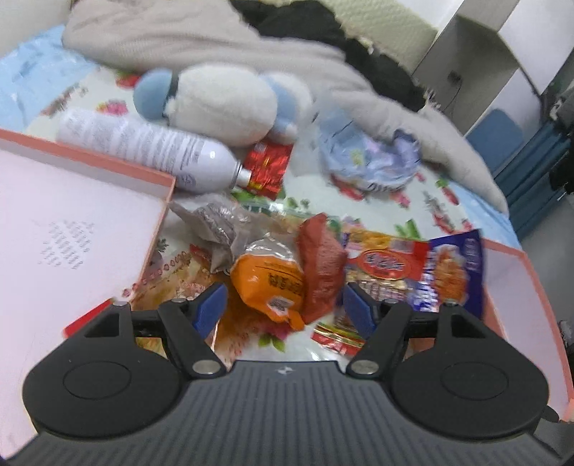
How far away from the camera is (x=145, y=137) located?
9.20 inches

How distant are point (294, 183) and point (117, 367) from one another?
13.33 inches

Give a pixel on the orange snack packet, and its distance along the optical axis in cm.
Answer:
(269, 283), 20.1 cm

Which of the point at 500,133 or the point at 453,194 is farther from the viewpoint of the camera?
the point at 500,133

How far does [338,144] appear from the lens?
44.1cm

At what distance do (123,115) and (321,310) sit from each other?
14.56 inches

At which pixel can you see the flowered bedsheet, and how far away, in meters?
(316, 179), 0.397 meters

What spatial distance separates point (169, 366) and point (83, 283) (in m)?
0.19

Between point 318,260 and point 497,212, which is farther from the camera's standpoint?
point 497,212

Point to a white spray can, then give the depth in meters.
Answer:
(151, 151), 0.235 meters

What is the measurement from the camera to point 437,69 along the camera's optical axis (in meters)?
1.58

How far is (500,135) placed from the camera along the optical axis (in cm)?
129.0

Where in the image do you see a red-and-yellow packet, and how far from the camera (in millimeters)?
(384, 265), 282 millimeters

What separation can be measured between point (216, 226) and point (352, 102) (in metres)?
0.42

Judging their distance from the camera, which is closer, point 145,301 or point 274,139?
point 145,301

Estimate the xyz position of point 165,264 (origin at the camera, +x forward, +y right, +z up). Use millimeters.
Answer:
(225, -110, -35)

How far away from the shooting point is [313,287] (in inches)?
9.76

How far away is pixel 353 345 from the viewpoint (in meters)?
0.25

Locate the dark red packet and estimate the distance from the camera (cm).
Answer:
[323, 262], 24.9 cm

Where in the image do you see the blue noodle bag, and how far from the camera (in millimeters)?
(452,272), 250 millimeters

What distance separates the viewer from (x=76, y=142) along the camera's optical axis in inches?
8.28

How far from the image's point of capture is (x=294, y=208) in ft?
1.12

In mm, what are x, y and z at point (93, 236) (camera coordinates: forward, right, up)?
(202, -181, -10)
